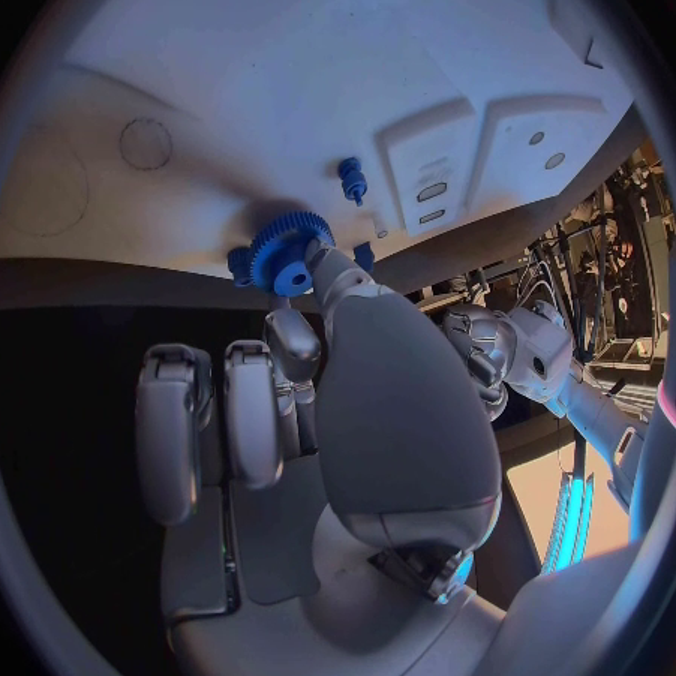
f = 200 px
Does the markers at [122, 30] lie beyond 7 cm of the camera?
Not found
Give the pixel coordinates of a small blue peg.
[348, 174]
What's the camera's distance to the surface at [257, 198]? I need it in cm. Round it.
Approx. 10 cm
